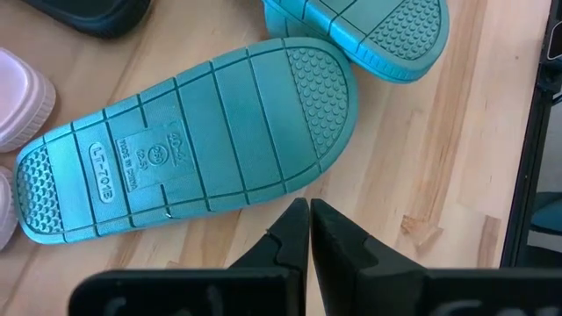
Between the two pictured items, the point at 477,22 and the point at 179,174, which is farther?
the point at 477,22

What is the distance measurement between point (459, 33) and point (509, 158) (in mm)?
133

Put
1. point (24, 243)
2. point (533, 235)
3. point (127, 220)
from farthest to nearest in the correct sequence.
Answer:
point (533, 235)
point (24, 243)
point (127, 220)

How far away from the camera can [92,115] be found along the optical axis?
180 mm

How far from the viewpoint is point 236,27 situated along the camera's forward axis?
26.0 centimetres

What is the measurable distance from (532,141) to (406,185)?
14.1 cm

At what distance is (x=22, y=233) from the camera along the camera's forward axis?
21.3cm

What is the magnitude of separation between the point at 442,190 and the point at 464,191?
0.075ft

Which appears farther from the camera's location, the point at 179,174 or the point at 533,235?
the point at 533,235

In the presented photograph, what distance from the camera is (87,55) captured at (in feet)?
0.789

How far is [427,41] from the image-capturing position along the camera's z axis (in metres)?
0.192

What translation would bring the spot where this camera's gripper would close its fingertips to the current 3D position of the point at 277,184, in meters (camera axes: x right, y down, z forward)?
(-0.014, -0.004, 0.070)

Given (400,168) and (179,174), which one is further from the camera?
(400,168)

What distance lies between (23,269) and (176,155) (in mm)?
154

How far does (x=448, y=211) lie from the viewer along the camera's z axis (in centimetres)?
25.6

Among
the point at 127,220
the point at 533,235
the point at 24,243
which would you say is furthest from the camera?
the point at 533,235

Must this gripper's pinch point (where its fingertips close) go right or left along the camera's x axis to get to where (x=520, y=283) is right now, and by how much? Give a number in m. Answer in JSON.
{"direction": "right", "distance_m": 0.019}

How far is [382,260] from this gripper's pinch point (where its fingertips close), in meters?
0.050

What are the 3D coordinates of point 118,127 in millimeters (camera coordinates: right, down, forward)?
(-105, -21, 179)

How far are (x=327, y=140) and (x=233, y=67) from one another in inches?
3.00

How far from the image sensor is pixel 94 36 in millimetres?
238

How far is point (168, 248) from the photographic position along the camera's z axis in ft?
0.734

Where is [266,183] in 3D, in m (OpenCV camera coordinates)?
(-0.011, 0.014, 0.179)

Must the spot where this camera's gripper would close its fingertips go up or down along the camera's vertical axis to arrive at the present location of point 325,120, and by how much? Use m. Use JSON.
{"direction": "up", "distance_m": 0.045}

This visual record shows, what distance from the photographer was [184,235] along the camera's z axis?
227 millimetres

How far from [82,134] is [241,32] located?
0.158 m

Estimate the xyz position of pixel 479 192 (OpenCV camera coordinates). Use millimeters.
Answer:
(182, 30, 262)
